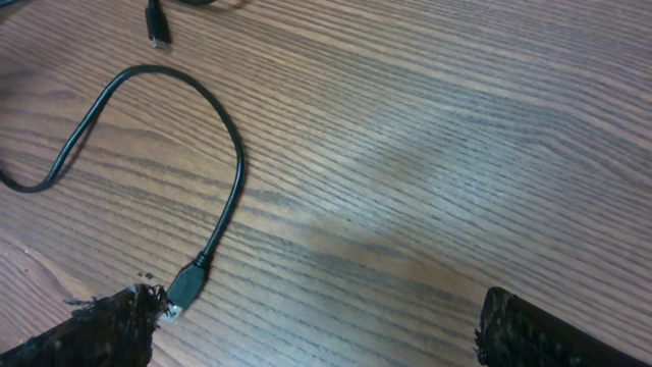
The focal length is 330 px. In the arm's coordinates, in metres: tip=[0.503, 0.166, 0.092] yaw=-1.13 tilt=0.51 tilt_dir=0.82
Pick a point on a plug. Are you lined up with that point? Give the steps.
Plug: at (155, 15)
Spot straight below the gripper: (358, 250)
Offset right in the picture ~ -0.137 m
Offset up in the picture ~ 0.152 m
Picture right, in the arm's axes = (cos(yaw), sin(yaw)) = (cos(-1.13), sin(-1.13)) = (0.427, -0.904)
Picture up, in the arm's axes = (-sin(yaw), cos(yaw)) = (0.904, 0.427)
Move = offset right * picture right + offset up * picture up = -0.137 * (0.427, -0.904) + 0.152 * (0.904, 0.427) = (0.079, 0.189) m
Goal = tip + move = (0.503, 0.166) + (0.079, 0.189) = (0.582, 0.355) m
Distance to move = sqrt(0.079**2 + 0.189**2) = 0.205 m
Lined up (within 0.02 m)? 0.205 >= 0.02, so no
